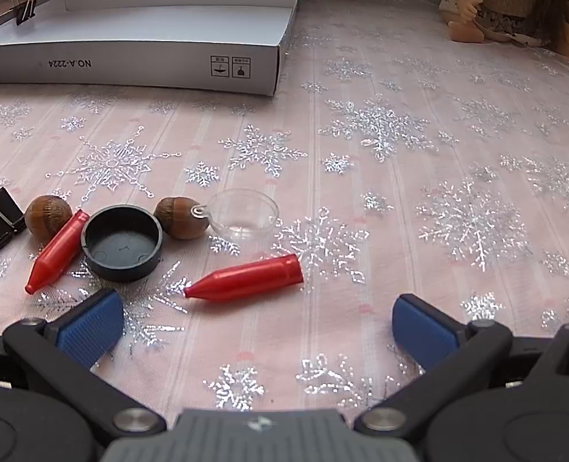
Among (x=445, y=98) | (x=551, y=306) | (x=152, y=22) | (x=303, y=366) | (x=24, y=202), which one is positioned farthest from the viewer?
(x=152, y=22)

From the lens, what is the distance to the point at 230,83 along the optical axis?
26.8 centimetres

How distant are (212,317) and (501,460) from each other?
0.401ft

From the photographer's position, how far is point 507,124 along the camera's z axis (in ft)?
0.916

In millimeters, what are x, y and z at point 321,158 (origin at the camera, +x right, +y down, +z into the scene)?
(21, -40, 232)

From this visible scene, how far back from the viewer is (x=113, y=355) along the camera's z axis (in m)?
0.139

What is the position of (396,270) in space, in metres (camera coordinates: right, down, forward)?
(0.048, 0.017, 0.177)

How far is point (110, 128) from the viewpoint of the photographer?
238mm

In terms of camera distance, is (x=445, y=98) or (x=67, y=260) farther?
(x=445, y=98)

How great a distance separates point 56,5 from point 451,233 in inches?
19.77

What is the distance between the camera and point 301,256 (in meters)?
0.180

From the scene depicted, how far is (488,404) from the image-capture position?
0.059m

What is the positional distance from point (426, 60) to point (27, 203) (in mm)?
341

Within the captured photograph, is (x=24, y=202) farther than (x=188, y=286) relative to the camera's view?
Yes

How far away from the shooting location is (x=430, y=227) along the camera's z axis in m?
0.197

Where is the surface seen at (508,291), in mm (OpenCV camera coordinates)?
(100, 29, 170)

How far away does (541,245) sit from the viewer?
0.192 metres

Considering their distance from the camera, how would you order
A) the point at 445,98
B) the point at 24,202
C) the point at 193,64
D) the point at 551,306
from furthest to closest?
the point at 445,98, the point at 193,64, the point at 24,202, the point at 551,306

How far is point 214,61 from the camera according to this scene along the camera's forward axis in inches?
10.14

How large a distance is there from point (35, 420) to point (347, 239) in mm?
154

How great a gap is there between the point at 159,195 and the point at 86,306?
104mm

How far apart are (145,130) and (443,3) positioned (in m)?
0.427

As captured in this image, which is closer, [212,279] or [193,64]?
[212,279]
